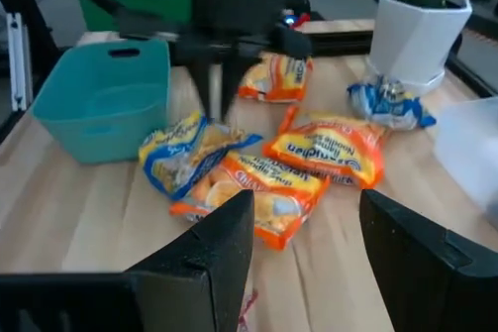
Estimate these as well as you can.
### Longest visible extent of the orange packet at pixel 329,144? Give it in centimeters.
13.2 centimetres.

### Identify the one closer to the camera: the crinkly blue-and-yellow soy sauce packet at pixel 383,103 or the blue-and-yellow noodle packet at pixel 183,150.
The blue-and-yellow noodle packet.

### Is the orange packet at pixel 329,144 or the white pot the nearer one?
The orange packet.

